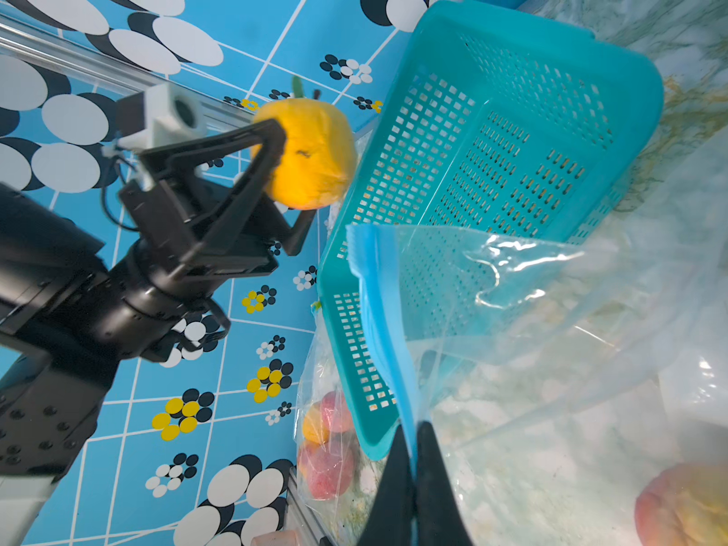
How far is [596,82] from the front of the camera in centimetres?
15.9

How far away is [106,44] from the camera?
1.720ft

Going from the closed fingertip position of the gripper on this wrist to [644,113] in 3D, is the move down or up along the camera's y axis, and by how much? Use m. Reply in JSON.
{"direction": "up", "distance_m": 0.121}

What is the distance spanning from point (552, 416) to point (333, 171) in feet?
0.839

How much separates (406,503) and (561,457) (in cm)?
24.9

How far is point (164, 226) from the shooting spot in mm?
196

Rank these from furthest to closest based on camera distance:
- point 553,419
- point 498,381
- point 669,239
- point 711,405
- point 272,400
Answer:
point 272,400 > point 498,381 > point 553,419 > point 669,239 > point 711,405

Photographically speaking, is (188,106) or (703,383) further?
(188,106)

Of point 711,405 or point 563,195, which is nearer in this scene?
point 711,405

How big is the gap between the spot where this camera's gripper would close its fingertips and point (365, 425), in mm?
237

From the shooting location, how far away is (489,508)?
287mm

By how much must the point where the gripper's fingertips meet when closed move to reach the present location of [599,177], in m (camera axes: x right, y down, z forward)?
(0.111, -0.096, 0.051)

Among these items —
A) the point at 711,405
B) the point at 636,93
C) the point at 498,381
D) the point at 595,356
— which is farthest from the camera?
the point at 498,381

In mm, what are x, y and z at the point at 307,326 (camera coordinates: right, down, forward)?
(-129, 119, 768)

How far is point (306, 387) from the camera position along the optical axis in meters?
0.610

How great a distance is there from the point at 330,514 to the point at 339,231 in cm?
45.2

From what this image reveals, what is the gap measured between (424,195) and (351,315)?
182mm

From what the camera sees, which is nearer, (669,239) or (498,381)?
(669,239)

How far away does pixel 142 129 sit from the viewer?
23.7 centimetres

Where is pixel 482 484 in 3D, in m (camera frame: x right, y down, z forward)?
(0.119, 0.197, 0.296)

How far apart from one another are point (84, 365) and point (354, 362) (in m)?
0.221

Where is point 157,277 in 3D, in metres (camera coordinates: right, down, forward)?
(-0.139, 0.002, 0.228)

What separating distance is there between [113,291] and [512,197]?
0.346 m

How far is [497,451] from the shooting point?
0.286 m

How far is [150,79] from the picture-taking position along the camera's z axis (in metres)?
0.579

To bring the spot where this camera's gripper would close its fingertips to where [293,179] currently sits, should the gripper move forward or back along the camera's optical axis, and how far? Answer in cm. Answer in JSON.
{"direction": "forward", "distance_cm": 11.3}

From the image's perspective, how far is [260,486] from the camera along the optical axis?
0.728m
